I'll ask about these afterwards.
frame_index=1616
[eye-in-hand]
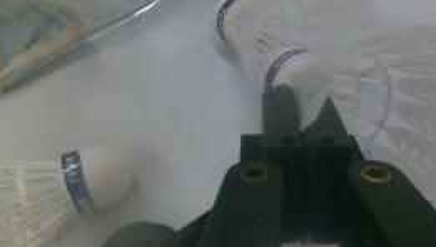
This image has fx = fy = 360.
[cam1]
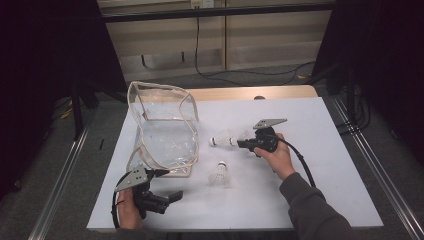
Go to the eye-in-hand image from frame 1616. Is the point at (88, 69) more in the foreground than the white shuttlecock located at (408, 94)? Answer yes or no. no
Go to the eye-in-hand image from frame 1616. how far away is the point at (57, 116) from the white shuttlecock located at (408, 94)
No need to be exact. Around 17 centimeters, point to point.
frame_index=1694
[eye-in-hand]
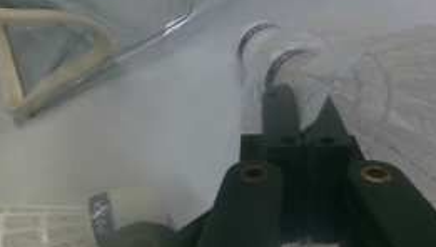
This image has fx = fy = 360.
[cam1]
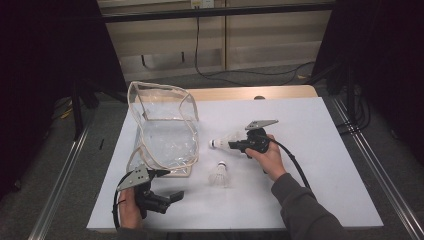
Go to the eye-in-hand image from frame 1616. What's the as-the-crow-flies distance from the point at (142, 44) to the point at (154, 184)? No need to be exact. Around 9 centimeters, point to point.
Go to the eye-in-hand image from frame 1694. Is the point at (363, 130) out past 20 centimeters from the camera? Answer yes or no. no
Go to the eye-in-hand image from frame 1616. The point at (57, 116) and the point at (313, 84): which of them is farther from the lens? the point at (57, 116)
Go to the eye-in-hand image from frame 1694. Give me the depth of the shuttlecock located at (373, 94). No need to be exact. Roughly 12 centimeters.
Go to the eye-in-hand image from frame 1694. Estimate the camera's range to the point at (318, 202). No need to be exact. 8 centimeters.
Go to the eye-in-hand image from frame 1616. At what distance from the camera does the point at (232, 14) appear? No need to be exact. Looks like 18 centimeters.
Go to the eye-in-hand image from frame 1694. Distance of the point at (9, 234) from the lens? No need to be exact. I'd say 12 centimeters.
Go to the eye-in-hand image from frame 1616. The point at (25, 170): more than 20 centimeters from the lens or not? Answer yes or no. no
